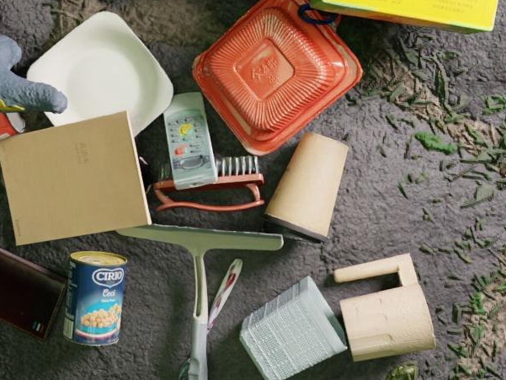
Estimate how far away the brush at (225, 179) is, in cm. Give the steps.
Edge pixels: (153, 192), (264, 180)
True size parallel to the image plane ≈ 14.6 cm
Apparent size = √((264 − 153)² + (192 − 180)²) = 112 px
Focal length ≈ 770 px
Distance = focal length × true size / apparent size = 770 × 14.6 / 112 = 100.4 cm
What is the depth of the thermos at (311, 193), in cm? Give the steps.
Edge pixels: (318, 134), (295, 237)
True size parallel to the image plane ≈ 13.6 cm
Apparent size = √((318 − 295)² + (237 − 134)²) = 106 px
Distance = focal length × true size / apparent size = 770 × 13.6 / 106 = 98.8 cm
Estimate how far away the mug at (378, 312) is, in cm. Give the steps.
Edge pixels: (373, 260), (394, 355)
True size parallel to the image plane ≈ 12.5 cm
Apparent size = √((394 − 373)² + (355 − 260)²) = 97 px
Distance = focal length × true size / apparent size = 770 × 12.5 / 97 = 99.2 cm
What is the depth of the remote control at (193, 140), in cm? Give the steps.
Edge pixels: (181, 93), (197, 187)
True size parallel to the image plane ≈ 12.4 cm
Apparent size = √((197 − 181)² + (187 − 93)²) = 95 px
Distance = focal length × true size / apparent size = 770 × 12.4 / 95 = 100.5 cm
